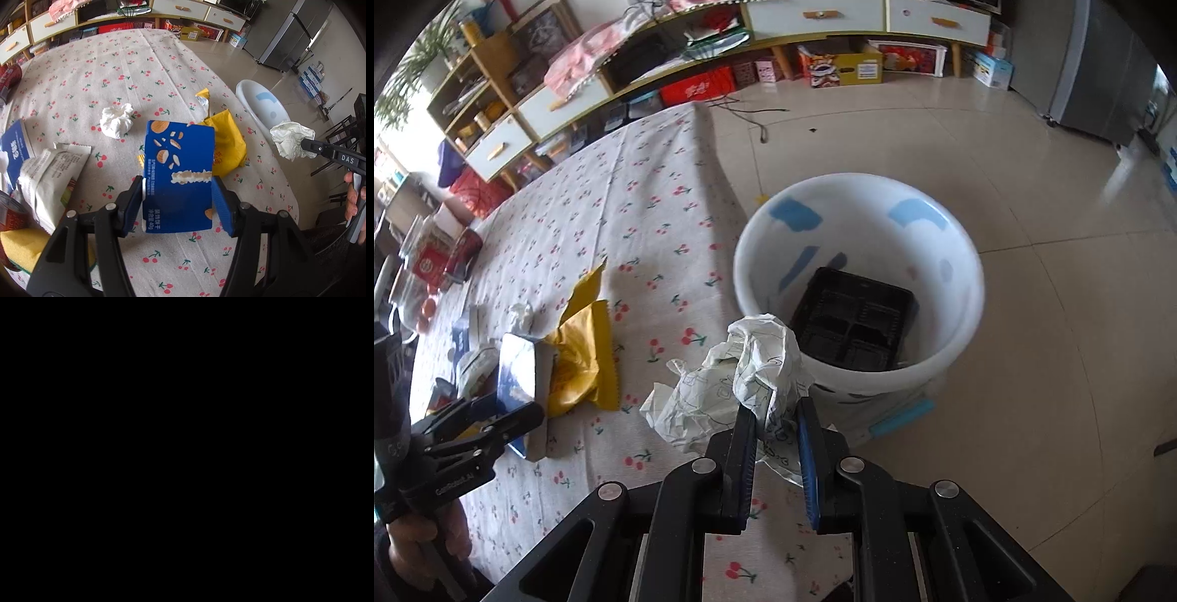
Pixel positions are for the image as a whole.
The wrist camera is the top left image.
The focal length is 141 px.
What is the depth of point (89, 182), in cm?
11.7
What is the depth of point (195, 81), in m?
0.218
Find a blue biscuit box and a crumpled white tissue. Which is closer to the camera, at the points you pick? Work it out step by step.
Blue biscuit box: pixel (179, 169), depth ≈ 10.7 cm
Crumpled white tissue: pixel (116, 121), depth ≈ 13.3 cm
Depths: 10.7 < 13.3
Closer: blue biscuit box
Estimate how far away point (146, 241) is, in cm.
10.6
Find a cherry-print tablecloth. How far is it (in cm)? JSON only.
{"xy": [137, 75], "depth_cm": 19.2}
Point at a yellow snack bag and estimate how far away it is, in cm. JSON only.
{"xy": [228, 141], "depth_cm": 15.1}
